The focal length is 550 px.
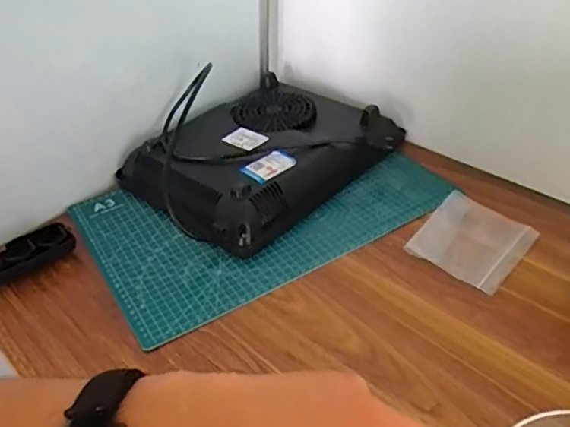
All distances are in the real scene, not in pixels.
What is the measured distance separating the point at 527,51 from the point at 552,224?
0.743 feet

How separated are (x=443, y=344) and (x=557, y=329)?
0.374 ft

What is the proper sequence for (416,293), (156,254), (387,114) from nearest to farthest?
(416,293) < (156,254) < (387,114)

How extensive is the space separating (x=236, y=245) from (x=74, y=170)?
24.9cm

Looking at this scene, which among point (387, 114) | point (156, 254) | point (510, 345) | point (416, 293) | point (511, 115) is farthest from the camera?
point (387, 114)

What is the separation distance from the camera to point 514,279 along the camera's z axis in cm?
60.3

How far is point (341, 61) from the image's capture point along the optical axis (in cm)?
84.3

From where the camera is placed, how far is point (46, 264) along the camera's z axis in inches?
26.00

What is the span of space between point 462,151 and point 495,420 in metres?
0.425

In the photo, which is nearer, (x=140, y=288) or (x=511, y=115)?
(x=140, y=288)

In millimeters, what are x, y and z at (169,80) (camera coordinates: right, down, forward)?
(-164, -189, 786)

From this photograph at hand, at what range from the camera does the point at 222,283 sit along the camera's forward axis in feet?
2.059

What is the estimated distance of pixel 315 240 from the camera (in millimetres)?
670

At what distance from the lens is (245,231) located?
0.655 m

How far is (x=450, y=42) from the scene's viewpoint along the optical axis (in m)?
0.757

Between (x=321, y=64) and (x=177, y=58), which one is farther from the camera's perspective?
(x=321, y=64)

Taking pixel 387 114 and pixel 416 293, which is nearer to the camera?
pixel 416 293

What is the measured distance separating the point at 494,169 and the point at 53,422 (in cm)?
67.8

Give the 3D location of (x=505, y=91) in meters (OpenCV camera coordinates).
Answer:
(0.296, -0.163, 0.744)

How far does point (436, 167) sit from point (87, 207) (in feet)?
1.605

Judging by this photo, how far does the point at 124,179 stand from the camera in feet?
2.586

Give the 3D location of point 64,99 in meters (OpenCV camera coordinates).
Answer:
(-0.246, -0.127, 0.617)

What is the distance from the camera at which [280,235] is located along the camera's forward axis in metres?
0.674
